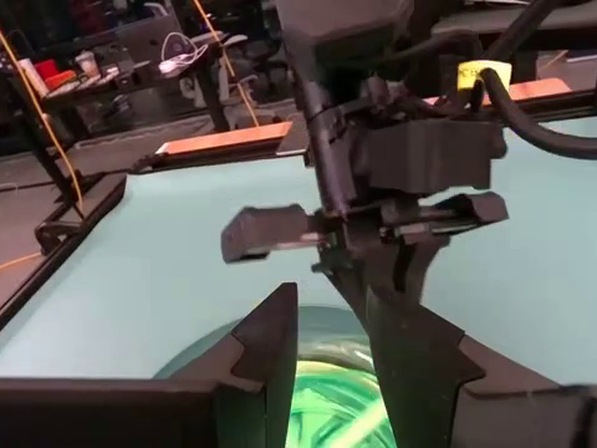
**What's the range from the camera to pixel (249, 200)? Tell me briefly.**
From the viewpoint of this photo, pixel (249, 200) is 56.6 cm away.

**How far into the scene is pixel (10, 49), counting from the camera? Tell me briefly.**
The distance from the camera to pixel (10, 49) is 189.8 cm.

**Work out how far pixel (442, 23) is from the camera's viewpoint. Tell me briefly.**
The camera is separated from pixel (442, 23) by 83.4 cm.

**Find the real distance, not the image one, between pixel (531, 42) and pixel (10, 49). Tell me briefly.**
The distance from pixel (531, 42) to pixel (10, 49) is 220.9 cm.

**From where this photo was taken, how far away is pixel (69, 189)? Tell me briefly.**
From the lens, pixel (69, 189) is about 293.9 cm away.

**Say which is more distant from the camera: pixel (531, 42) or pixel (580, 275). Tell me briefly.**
Between pixel (531, 42) and pixel (580, 275), the more distant from the lens is pixel (531, 42).

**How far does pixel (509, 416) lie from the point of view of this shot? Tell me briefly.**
From the lens, pixel (509, 416) is about 4.8 cm away.

